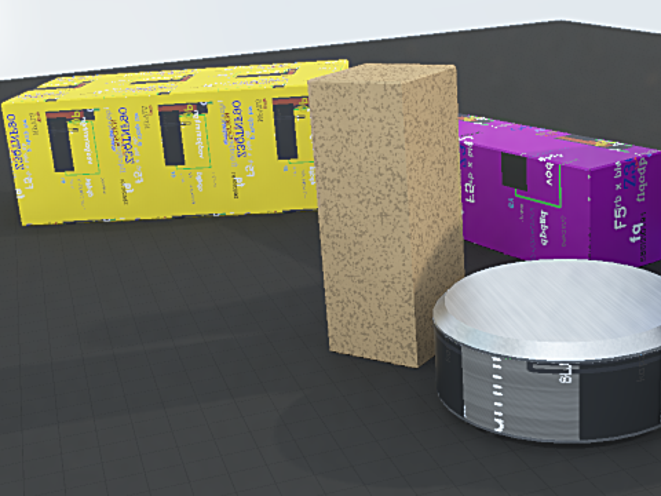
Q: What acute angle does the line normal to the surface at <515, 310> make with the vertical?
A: 0 deg
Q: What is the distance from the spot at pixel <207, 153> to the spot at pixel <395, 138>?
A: 10.0 inches
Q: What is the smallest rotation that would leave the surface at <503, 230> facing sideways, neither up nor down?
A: 0 deg
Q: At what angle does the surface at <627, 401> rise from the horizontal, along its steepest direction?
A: 90 deg
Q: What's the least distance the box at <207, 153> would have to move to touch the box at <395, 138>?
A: 6.8 inches
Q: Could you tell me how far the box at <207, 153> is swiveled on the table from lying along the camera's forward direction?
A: 84 deg
